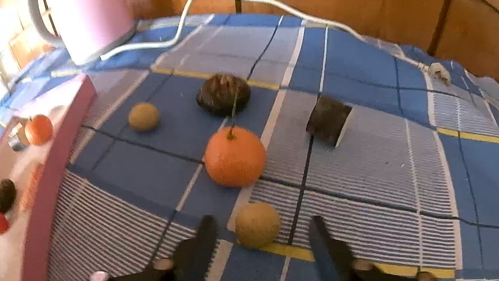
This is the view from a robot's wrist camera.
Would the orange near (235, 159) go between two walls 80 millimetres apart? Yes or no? Yes.
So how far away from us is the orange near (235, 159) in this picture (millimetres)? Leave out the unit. 136
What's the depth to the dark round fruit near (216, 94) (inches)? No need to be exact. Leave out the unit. 7
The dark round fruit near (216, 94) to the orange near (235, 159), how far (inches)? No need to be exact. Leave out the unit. 3
